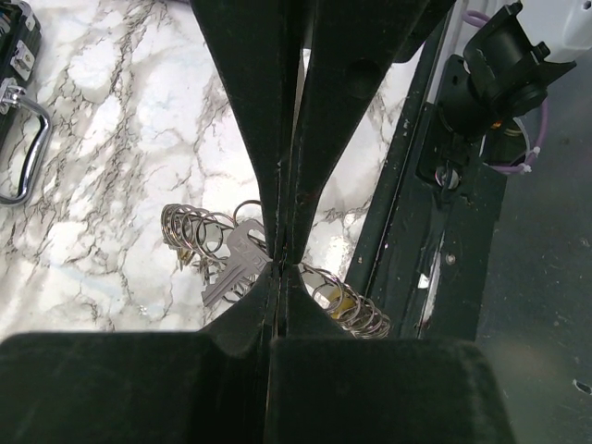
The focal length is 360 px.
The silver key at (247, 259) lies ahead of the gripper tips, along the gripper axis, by 7 mm.
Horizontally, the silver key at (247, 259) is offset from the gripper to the left.
